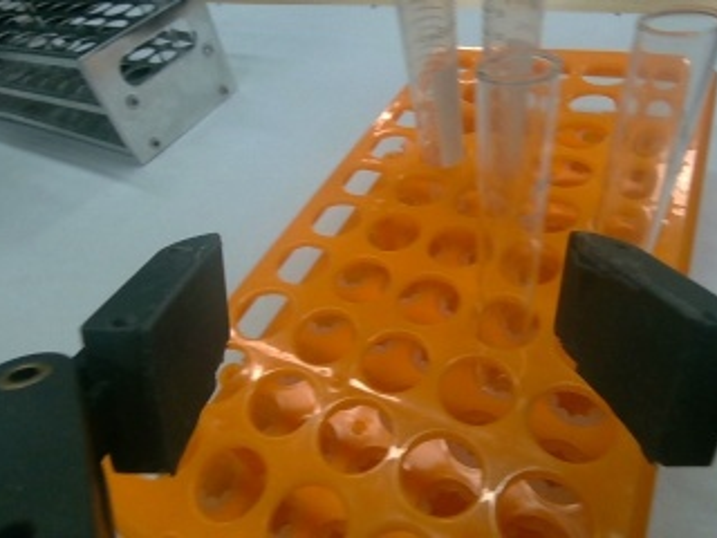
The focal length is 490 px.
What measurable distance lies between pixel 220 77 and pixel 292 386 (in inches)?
11.58

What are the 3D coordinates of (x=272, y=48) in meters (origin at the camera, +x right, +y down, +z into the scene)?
(-0.074, -0.189, 0.415)

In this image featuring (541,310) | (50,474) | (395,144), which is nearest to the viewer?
(50,474)

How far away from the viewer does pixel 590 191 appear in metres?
0.16

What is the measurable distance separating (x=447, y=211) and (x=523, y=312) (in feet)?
0.16

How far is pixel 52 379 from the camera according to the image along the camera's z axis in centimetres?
6.6

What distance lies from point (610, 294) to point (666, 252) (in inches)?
2.45

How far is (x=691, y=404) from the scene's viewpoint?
70 millimetres

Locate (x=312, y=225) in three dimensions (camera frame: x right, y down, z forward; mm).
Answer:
(-16, -16, 174)

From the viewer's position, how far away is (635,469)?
102 millimetres

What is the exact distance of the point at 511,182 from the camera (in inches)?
4.06

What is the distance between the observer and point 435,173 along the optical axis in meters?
0.18

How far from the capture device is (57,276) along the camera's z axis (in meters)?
0.26

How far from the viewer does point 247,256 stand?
243 mm

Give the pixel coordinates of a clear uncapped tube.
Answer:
[514, 191]

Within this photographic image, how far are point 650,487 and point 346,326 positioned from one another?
0.08 meters

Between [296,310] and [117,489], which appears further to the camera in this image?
[296,310]
